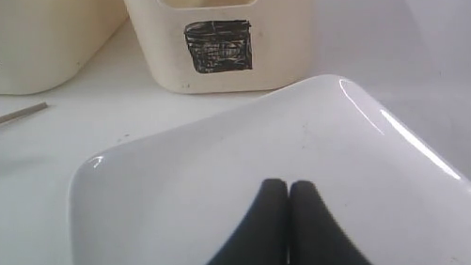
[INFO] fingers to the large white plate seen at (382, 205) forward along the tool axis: 162 mm
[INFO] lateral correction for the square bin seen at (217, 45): left 53 mm
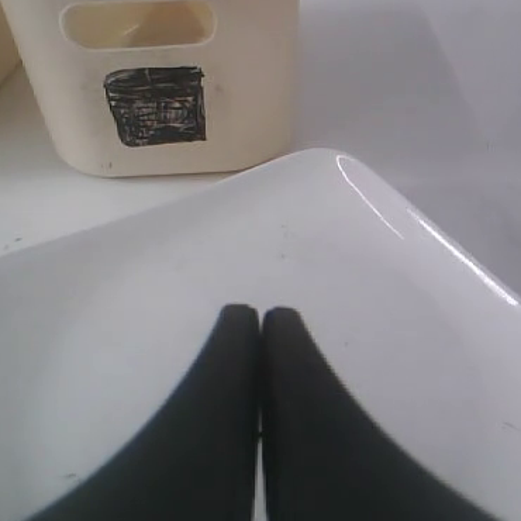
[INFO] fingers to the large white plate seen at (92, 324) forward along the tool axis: 183 mm
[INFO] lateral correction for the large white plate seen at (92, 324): left 76 mm
